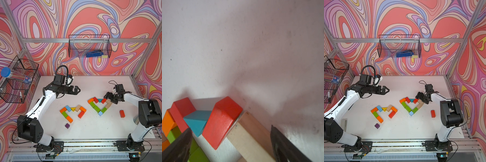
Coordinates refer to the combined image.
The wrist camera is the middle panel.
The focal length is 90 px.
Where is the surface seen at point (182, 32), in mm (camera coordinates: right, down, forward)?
(-115, -85, 158)

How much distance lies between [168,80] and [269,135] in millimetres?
231

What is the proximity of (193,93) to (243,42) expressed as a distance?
5.17 inches

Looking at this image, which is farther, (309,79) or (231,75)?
(231,75)

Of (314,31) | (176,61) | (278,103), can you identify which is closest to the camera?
(314,31)

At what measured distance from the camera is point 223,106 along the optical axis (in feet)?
0.381

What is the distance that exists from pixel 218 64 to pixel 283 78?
89 millimetres

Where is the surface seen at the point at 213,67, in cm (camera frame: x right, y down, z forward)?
(-4.9, -2.0, 14.1)

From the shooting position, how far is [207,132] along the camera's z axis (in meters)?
0.127

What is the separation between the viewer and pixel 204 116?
13.9 cm

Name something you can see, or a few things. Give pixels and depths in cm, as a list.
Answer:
- teal triangle (196, 120): 13.3 cm
- wooden brick (248, 134): 10.2 cm
- red brick (223, 123): 11.4 cm

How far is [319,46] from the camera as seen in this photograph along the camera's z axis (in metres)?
0.093

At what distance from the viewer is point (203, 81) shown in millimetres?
152

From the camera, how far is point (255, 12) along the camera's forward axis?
109 millimetres

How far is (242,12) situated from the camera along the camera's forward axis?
0.376ft

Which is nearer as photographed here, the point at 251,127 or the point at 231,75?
the point at 251,127

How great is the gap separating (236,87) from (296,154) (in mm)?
87

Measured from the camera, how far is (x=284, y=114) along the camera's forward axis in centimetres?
11.3
